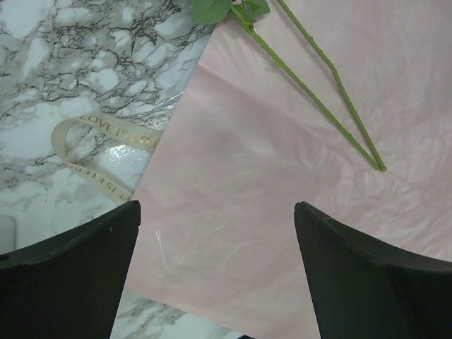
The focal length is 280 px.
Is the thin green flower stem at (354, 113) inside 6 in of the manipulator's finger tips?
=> no
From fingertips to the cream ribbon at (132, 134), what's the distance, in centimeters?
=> 19.0 cm
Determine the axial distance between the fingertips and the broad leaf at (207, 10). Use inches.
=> 7.7 in
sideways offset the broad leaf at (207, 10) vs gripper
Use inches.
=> left: 0.5 in
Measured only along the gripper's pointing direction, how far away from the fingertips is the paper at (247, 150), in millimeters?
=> 140 mm
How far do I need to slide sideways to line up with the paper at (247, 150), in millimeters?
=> right: 29 mm
